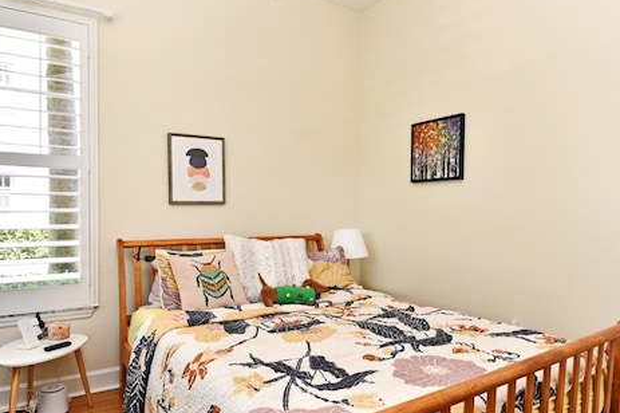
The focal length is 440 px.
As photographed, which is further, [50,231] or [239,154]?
[239,154]

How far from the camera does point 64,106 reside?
270 cm

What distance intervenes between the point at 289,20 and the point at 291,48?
23 cm

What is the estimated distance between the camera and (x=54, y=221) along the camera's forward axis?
2.63 m

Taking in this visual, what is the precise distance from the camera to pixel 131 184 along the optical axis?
292cm

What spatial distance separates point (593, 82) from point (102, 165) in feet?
9.71

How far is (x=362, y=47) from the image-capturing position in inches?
159

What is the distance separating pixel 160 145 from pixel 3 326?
1464 mm

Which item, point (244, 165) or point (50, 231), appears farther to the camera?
point (244, 165)

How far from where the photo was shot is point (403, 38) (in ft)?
11.9

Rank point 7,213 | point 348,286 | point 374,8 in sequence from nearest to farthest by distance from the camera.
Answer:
point 7,213 → point 348,286 → point 374,8

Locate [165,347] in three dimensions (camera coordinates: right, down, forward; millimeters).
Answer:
(-676, 662, 1989)

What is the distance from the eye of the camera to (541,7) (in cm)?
270

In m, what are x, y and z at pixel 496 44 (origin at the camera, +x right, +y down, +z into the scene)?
(1.22, -1.05, 2.94)

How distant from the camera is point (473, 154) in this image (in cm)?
306

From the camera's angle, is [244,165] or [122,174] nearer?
[122,174]

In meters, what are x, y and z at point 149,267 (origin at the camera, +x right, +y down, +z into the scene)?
(-1.10, 0.42, 2.94)

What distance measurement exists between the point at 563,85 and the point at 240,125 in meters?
2.15

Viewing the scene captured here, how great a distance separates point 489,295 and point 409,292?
0.71 metres

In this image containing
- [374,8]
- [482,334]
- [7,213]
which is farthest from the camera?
[374,8]

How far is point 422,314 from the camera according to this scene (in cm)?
247

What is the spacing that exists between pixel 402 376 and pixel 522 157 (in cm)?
184

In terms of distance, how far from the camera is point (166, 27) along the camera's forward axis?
307 cm
